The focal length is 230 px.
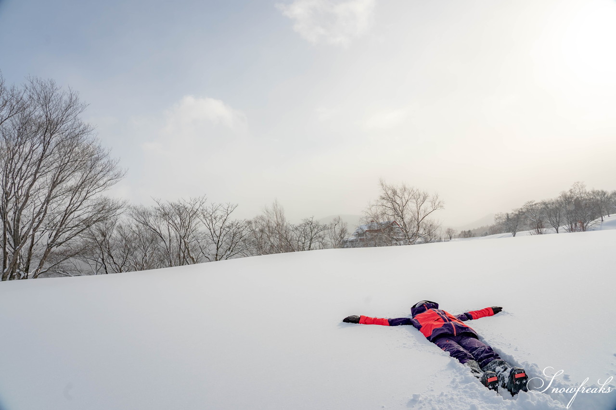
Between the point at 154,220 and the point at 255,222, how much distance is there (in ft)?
19.9

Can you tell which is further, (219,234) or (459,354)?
(219,234)

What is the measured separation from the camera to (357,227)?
1878 centimetres

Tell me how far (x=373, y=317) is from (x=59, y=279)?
666 centimetres

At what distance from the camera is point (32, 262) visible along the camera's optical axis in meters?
8.03

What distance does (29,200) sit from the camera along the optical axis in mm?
6996

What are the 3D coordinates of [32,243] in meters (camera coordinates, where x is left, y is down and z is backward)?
(9.11, 1.27, -7.58)

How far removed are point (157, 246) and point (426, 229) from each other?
61.5 ft

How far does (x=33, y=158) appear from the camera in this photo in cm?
698

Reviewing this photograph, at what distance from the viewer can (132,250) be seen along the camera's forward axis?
14953mm

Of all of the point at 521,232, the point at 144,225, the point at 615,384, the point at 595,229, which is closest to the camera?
the point at 615,384

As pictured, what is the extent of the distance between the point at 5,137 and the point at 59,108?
1.58 metres

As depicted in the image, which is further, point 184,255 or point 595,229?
point 595,229

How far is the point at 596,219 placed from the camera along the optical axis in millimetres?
22609

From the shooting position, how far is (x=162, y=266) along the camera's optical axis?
15.8 m

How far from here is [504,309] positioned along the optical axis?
7.19 ft

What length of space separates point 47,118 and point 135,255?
34.4ft

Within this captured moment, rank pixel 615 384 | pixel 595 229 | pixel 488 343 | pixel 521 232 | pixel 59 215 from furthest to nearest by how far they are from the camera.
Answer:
pixel 521 232 > pixel 595 229 > pixel 59 215 > pixel 488 343 > pixel 615 384

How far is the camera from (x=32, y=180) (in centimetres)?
691

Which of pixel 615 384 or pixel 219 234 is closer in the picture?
pixel 615 384

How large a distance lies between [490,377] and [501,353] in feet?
1.34

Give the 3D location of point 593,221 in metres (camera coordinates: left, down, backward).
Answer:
(-27.68, 1.59, -22.19)

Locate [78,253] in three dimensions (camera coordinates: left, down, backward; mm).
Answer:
(10099, 2136, -10062)
